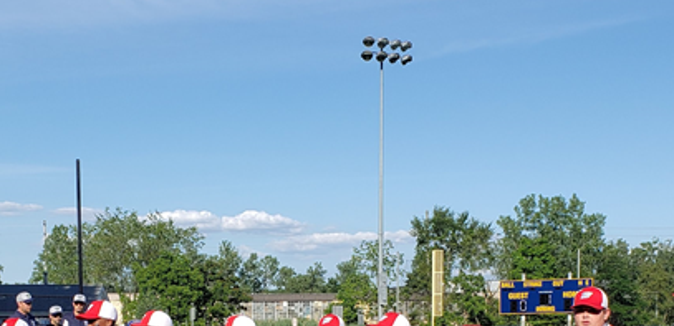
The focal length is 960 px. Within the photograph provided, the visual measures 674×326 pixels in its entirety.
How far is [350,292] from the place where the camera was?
78.2 m

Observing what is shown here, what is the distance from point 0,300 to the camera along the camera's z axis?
33.2 meters

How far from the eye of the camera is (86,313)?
9084 millimetres

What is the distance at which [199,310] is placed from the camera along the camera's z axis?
58.1 m

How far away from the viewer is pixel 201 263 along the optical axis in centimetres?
6357
